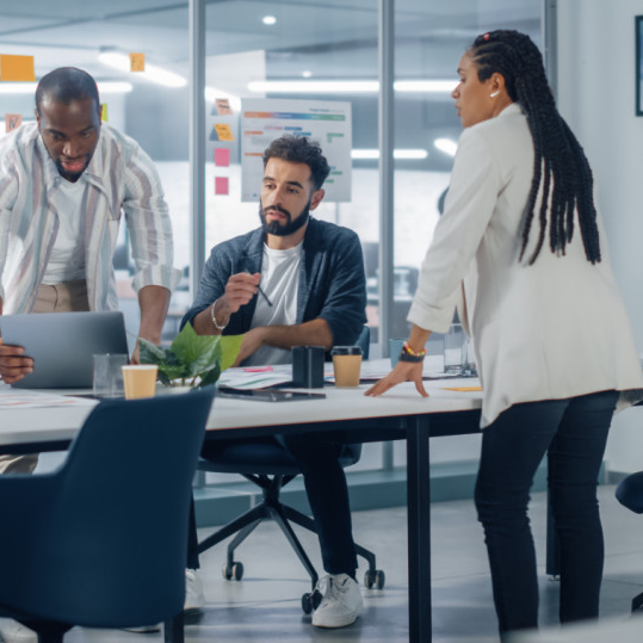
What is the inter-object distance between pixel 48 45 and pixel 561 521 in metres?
2.98

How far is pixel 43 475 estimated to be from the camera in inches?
98.5

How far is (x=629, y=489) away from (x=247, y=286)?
1172 millimetres

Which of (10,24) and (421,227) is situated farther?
(421,227)

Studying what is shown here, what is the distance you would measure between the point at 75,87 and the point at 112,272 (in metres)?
0.63

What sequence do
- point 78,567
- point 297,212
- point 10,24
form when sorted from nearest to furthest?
point 78,567 → point 297,212 → point 10,24

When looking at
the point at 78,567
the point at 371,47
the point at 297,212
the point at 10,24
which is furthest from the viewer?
the point at 371,47

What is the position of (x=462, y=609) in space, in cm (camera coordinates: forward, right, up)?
(429, 43, -87)

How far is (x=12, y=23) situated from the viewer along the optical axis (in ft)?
17.2

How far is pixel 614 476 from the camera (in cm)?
657

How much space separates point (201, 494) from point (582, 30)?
9.28 feet

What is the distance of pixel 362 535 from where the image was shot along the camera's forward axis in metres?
5.43

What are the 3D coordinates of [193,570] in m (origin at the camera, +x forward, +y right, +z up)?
(4.26, -0.38, -0.75)

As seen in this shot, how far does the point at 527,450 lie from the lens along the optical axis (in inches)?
124

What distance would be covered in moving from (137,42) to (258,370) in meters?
2.11

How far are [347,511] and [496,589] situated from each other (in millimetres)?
968

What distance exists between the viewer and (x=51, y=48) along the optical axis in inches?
209

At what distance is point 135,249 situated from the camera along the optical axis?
433 centimetres

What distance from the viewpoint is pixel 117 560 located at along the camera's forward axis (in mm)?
2569

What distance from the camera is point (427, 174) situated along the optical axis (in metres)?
6.34

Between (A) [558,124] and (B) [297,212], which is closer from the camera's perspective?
(A) [558,124]

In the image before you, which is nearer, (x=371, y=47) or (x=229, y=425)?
(x=229, y=425)

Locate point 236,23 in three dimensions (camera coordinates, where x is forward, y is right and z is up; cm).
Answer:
(580, -35, 123)
